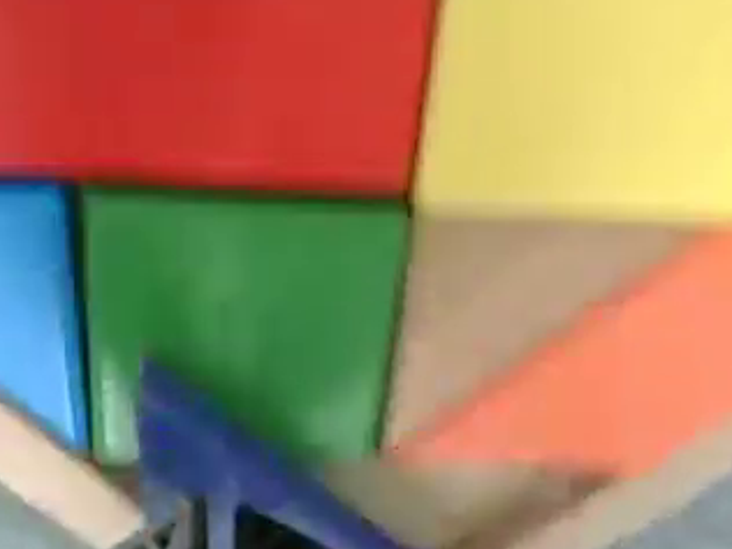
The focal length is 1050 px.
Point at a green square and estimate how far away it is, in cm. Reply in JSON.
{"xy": [265, 297], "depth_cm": 12.0}
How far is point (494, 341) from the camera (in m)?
0.13
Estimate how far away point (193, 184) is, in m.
0.11
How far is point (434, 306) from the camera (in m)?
0.12
